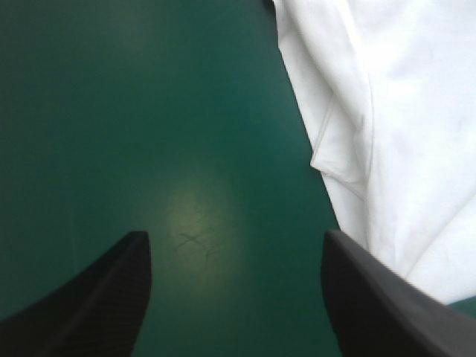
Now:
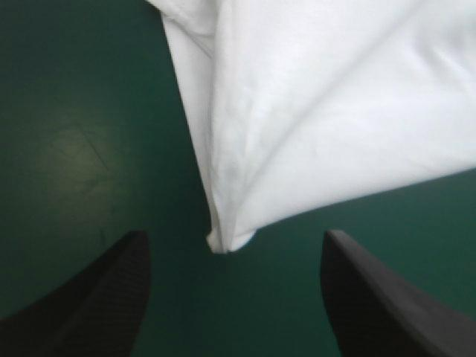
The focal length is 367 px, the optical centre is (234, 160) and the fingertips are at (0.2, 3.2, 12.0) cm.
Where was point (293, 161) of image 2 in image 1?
[431, 266]
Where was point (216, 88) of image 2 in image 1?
[371, 225]
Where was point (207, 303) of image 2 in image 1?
out of view
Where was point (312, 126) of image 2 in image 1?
[446, 239]
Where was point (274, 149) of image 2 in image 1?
[416, 259]
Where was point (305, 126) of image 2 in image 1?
[440, 239]
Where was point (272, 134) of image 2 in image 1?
[413, 249]
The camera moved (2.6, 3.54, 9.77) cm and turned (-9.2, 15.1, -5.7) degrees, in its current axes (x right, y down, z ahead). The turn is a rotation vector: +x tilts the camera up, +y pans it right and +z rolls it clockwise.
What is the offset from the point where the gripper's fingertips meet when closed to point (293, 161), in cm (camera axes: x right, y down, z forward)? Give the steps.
In image 1: (431, 266)
Lens distortion: small
Without the rotation = (431, 266) rotated by (9.2, -15.1, 5.7) degrees = (308, 210)
Shift in y = 210 − 161 = 49 px
Pixels from centre = 210 − 160 = 50 px
Depth = (focal length × move down − pixels from centre × move ahead) / shift = (367 × 3.54 − 50 × 9.77) / 49 = (1299.18 − 488.5) / 49 = 810.68 / 49 = 16.5 cm
Right of the camera = (x − centre x) × depth / focal length = (293 − 234) × 16.5 / 367 = 2.7 cm
Down from the camera = (y − centre y) × depth / focal length = (161 − 160) × 16.5 / 367 = 0.0 cm
Offset = (right, down, depth) − fingertips = (2.7, 0.0, 16.5) − (0.2, 3.2, 12.0) = (2.5, -3.2, 4.5) cm
If I closed now, would that point be between the fingertips? no
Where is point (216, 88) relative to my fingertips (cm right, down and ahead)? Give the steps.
In image 1: (371, 225)
Lens distortion: small
Without the rotation = (371, 225) rotated by (9.2, -15.1, 5.7) degrees = (263, 171)
Shift in y = 171 − 88 = 83 px
Pixels from centre = 171 − 160 = 11 px
Depth = (focal length × move down − pixels from centre × move ahead) / shift = (367 × 3.54 − 11 × 9.77) / 83 = (1299.18 − 107.47) / 83 = 1191.71 / 83 = 14.4 cm
Right of the camera = (x − centre x) × depth / focal length = (216 − 234) × 14.4 / 367 = -0.7 cm
Down from the camera = (y − centre y) × depth / focal length = (88 − 160) × 14.4 / 367 = -2.8 cm
Offset = (right, down, depth) − fingertips = (-0.7, -2.8, 14.4) − (0.2, 3.2, 12.0) = (-0.9, -6.0, 2.4) cm
If I closed now, would that point be between the fingertips? no
